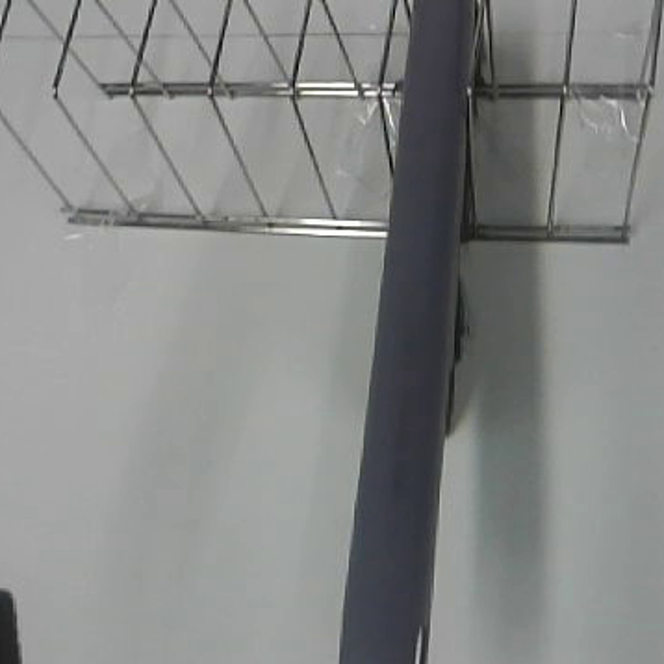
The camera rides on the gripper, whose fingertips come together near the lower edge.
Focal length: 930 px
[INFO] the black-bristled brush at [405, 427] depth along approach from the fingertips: 17 cm
